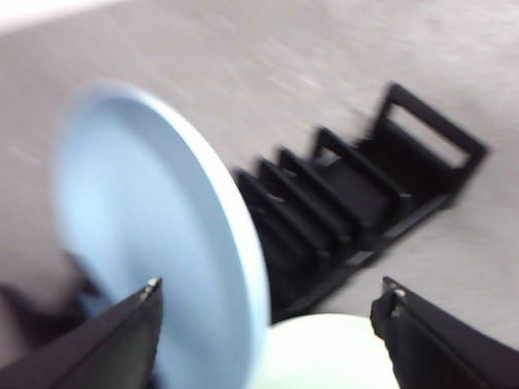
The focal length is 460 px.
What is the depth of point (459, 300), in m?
0.413
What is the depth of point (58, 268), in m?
0.390
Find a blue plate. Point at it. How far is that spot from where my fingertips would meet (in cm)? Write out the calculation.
Where the fingertips would meet: at (272, 294), depth: about 13.3 cm
Blue plate: at (149, 204), depth: about 30.0 cm
Forward = object depth - fingertip depth = 30.0 - 13.3 = 16.7 cm
Right of the fingertips: about -7.9 cm
Down from the fingertips: about -2.4 cm
Total distance = sqrt(forward^2 + right^2 + down^2) = sqrt(16.7^2 + (-7.9)^2 + (-2.4)^2) = 18.6 cm
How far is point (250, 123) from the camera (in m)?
0.529
